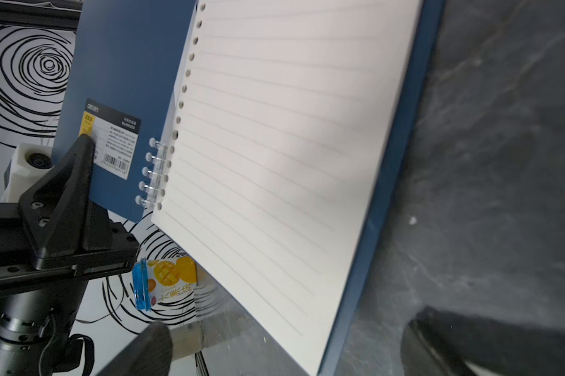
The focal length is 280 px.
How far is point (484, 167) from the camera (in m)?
0.069
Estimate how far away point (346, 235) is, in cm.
10.5
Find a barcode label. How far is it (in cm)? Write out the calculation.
Pixel: (118, 137)
Edge pixels: (99, 166), (115, 110)
Size in the image = √((115 - 99)² + (166 - 110)²) = 58 px
Physical size ≈ 4.0 cm
Distance = focal length · physical size / size in the image = 280 · 4.0 / 58 = 19.3 cm
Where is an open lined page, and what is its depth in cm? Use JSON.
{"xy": [285, 122], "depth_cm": 12.6}
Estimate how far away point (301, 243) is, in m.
0.120
